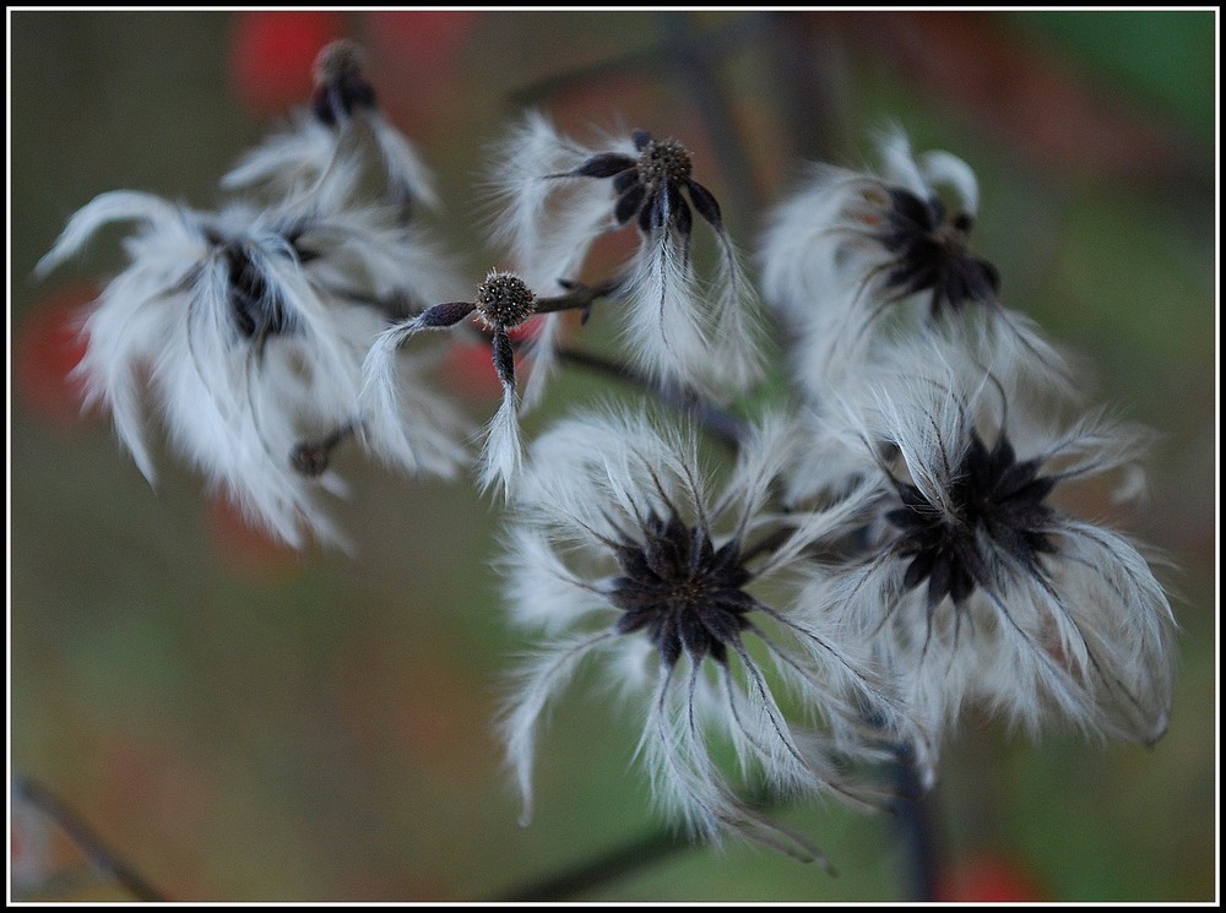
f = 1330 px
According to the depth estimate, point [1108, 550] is 112 mm from the camera.
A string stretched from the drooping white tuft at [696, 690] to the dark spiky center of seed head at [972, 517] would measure 27 mm.
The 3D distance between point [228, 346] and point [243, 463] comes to 10 mm.
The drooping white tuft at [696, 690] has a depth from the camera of 112 mm.
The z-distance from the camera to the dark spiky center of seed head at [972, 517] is 111 mm.
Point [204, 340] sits 116 mm from the camera.
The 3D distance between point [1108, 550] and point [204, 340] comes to 80 mm.
